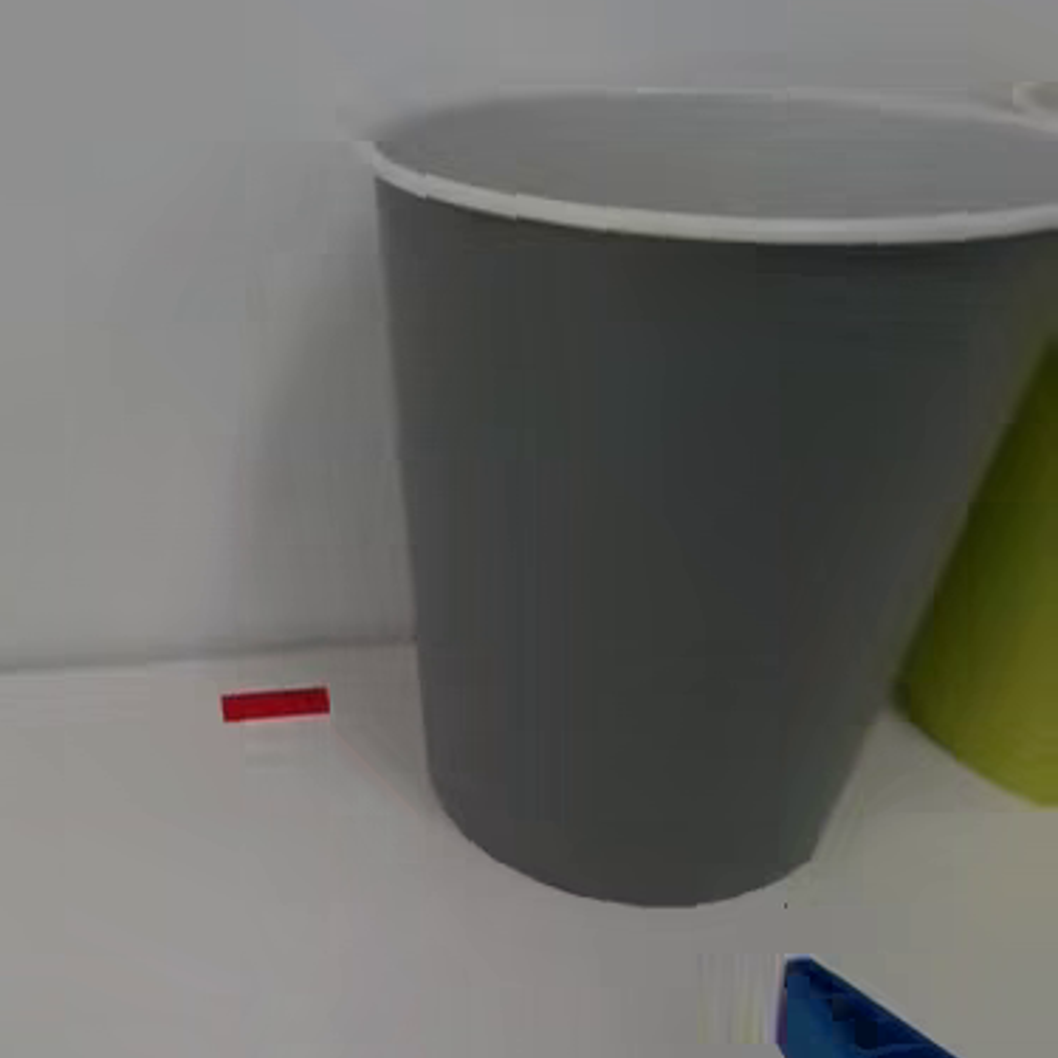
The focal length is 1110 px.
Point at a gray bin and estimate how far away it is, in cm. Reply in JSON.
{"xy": [678, 545], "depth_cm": 29.0}
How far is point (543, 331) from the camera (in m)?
0.265
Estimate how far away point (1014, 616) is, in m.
0.401
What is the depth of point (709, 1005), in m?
0.347
